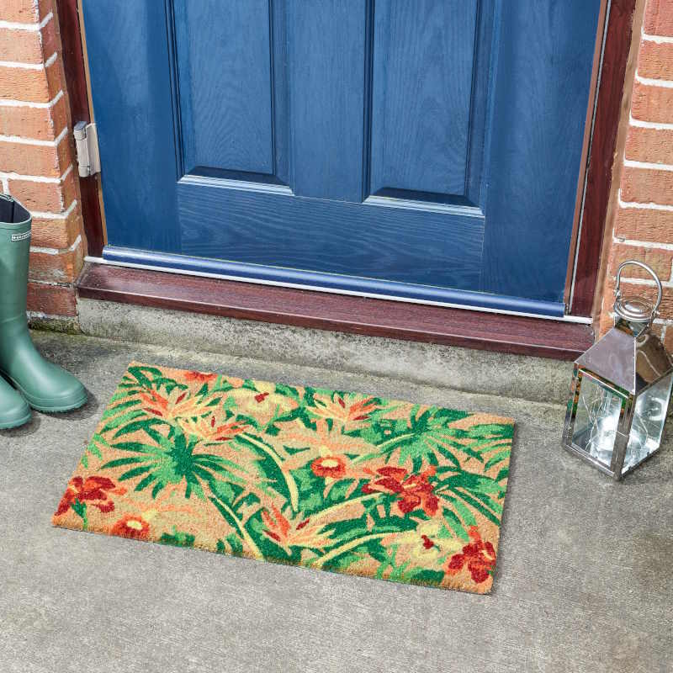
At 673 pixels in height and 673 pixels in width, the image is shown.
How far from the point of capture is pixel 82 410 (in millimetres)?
2314

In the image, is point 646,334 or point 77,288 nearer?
point 646,334

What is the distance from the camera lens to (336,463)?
216 cm

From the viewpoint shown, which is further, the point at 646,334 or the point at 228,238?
the point at 228,238

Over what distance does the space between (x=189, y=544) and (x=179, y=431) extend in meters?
0.33

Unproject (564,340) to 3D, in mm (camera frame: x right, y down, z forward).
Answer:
(515, 9, 2285)

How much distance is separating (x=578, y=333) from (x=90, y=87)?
4.11 feet

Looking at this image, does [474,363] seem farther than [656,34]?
Yes

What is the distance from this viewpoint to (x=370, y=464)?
216cm

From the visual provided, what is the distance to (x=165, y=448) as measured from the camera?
220 cm

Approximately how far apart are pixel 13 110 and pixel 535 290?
1.25 meters

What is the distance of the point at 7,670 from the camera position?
1.74 metres

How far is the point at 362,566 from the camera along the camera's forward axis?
6.34 ft

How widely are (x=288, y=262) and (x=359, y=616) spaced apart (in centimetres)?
92

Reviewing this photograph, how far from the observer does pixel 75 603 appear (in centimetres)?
186

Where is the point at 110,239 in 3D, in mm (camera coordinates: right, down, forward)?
(-561, -241, 2514)

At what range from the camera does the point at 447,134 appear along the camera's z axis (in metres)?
2.20

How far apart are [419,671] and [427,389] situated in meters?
0.79

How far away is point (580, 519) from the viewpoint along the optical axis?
204cm

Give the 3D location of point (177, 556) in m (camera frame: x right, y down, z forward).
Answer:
(-0.31, 0.43, 1.96)

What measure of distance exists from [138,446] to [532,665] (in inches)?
37.4
